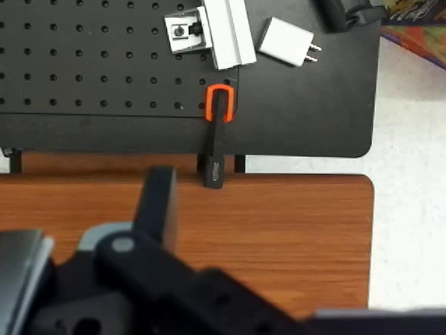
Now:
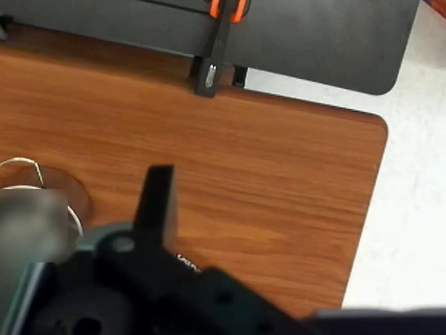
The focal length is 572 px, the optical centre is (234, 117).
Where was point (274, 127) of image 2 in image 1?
[277, 201]
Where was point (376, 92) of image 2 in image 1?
[357, 155]
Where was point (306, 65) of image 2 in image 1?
[294, 144]
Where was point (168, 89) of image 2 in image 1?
[182, 186]
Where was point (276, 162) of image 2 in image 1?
[284, 230]
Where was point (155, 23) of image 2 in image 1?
[162, 133]
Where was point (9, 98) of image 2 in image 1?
[51, 218]
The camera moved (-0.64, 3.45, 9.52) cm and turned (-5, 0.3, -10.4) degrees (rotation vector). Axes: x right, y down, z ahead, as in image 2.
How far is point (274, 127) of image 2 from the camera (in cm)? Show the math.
Same point in image 1: (277, 201)
Lens distortion: small
Corrected for the turn = (277, 201) rotated by (5, -0.3, 10.4) degrees = (262, 157)
Parallax in y = 157 - 127 = 30 px
Pixels from centre = 157 - 117 = 40 px
Depth = (focal length × move down - pixels from centre × move ahead) / parallax = (572 × 3.45 - 40 × 9.52) / 30 = (1973.4 - 380.8) / 30 = 1592.6 / 30 = 53.1 cm
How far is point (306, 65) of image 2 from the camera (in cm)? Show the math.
Same point in image 1: (294, 144)
Lens distortion: small
Corrected for the turn = (294, 144) rotated by (5, -0.3, 10.4) degrees = (290, 104)
Parallax in y = 104 - 65 = 39 px
Pixels from centre = 104 - 117 = -13 px
Depth = (focal length × move down - pixels from centre × move ahead) / parallax = (572 × 3.45 - (-13) × 9.52) / 39 = (1973.4 - (-123.76)) / 39 = 2097.16 / 39 = 53.8 cm
